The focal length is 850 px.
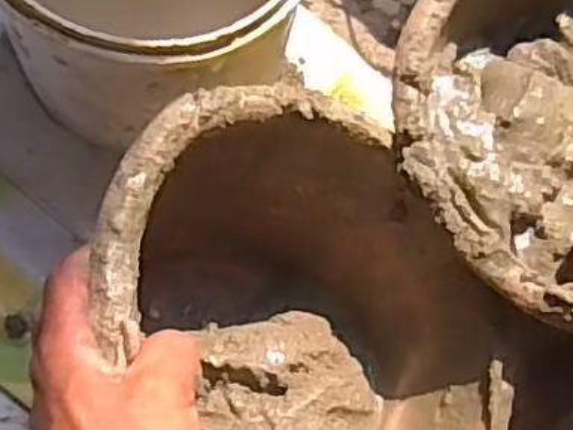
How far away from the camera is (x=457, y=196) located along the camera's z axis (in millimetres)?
456

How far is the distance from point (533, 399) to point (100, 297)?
34.8cm

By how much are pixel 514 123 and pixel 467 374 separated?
0.148 m

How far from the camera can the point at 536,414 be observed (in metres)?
0.585

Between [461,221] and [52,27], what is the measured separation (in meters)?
0.222

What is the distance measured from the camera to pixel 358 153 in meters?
0.488

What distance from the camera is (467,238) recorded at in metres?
0.451

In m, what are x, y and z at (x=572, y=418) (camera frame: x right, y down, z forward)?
(0.209, 0.149, 0.590)

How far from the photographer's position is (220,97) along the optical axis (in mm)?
432

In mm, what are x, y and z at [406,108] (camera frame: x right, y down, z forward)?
(67, -58, 469)

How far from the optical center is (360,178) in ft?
1.637

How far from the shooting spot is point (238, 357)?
19.86 inches

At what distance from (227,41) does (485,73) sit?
185mm

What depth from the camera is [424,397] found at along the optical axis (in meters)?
0.506

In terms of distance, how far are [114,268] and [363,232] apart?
0.634ft

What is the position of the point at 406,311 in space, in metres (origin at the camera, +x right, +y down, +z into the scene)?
(0.076, 0.060, 0.523)

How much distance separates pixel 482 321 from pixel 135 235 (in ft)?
0.691

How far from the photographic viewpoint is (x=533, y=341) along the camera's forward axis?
58.6 cm
